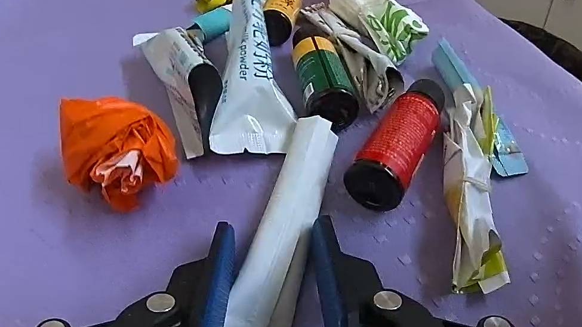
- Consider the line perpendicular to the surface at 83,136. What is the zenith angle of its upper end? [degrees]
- 44 degrees
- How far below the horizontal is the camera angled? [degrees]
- 50 degrees
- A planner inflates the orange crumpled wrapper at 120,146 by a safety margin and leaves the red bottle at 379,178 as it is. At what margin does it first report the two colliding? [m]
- 0.06 m
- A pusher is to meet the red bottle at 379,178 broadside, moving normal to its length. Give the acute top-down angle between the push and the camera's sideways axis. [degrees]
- 36 degrees
